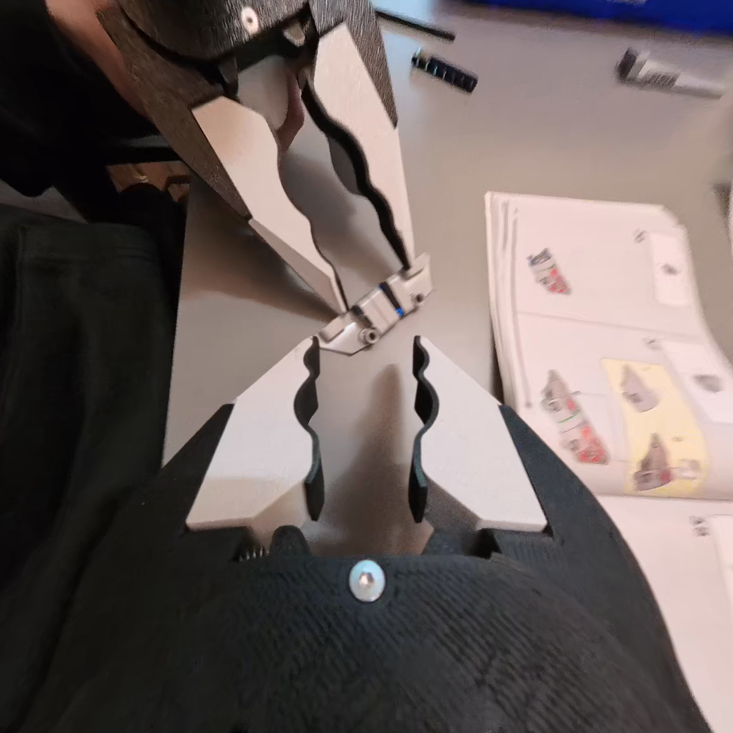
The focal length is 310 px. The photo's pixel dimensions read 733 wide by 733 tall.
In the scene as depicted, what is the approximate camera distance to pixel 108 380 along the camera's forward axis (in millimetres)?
181

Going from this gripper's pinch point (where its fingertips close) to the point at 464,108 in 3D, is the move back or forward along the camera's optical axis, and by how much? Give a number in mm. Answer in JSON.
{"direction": "forward", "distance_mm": 83}

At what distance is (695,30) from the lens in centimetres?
27.1

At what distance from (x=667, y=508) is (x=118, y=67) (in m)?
0.340

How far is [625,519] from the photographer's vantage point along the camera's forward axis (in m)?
0.158

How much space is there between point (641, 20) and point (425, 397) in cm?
41.6

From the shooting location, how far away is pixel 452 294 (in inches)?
7.57

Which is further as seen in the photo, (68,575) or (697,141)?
(697,141)

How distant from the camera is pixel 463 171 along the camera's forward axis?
219 millimetres

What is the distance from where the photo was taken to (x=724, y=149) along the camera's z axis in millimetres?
236

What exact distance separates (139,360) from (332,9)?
7.88 inches

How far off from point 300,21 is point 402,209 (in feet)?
0.264

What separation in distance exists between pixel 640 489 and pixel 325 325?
7.26 inches

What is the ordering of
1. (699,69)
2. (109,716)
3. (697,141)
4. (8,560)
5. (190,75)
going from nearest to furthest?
(109,716)
(190,75)
(8,560)
(697,141)
(699,69)

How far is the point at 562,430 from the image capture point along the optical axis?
0.500 ft

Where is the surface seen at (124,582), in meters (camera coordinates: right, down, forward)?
(-0.042, 0.037, 0.053)

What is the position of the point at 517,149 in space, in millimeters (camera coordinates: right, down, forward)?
(111, -161, 227)

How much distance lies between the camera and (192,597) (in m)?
0.047

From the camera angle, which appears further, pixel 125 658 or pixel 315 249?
pixel 315 249

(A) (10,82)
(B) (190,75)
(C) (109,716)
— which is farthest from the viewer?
(A) (10,82)

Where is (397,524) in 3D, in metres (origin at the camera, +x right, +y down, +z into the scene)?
(0.016, 0.080, 0.155)

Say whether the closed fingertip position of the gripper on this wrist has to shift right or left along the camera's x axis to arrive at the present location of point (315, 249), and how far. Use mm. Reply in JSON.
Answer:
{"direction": "left", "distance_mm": 24}

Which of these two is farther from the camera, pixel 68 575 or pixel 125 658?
pixel 68 575

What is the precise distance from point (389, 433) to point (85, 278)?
0.212m

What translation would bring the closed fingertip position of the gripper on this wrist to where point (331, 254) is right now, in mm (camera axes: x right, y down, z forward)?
(-23, -57, 43)

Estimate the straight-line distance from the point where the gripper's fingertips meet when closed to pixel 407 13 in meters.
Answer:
0.309

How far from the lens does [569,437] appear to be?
0.151m
